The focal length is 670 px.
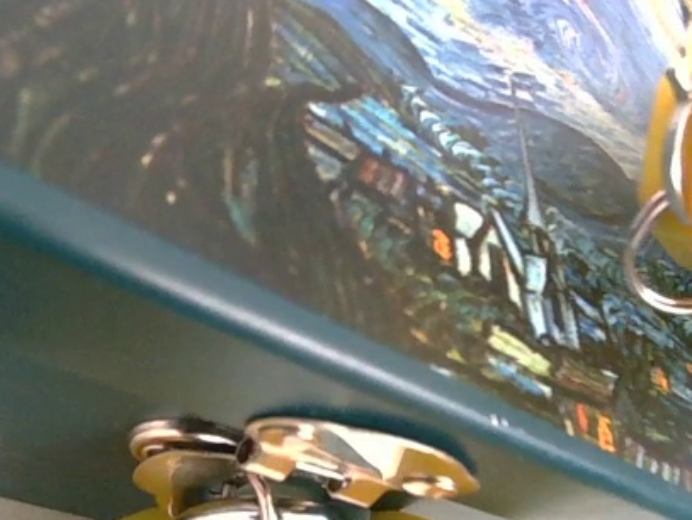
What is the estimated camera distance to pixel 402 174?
0.067 metres

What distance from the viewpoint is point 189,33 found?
56 millimetres

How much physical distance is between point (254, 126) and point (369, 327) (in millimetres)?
19

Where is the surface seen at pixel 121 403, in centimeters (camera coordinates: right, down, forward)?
(-2.3, 1.5, 6.5)

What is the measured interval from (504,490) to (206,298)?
4.1 centimetres

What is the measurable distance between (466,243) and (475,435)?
0.064 ft

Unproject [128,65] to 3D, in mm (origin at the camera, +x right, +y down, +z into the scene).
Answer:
(-16, -15, 50)

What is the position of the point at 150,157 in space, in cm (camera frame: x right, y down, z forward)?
(-1.4, -0.7, 4.8)

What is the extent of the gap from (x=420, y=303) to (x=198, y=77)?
0.090ft

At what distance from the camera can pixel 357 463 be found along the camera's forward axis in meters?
0.064

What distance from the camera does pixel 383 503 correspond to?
0.084 m

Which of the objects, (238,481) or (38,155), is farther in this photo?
(238,481)

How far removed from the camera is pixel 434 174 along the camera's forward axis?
0.232ft

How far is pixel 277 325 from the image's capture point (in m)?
0.049

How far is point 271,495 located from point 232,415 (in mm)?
20

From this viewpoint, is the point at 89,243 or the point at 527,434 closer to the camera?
the point at 89,243

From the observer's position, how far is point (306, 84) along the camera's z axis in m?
0.063

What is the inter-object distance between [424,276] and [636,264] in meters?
0.035

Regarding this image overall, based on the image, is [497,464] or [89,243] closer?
[89,243]

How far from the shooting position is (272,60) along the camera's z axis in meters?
0.061

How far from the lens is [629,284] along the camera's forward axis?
0.283 feet
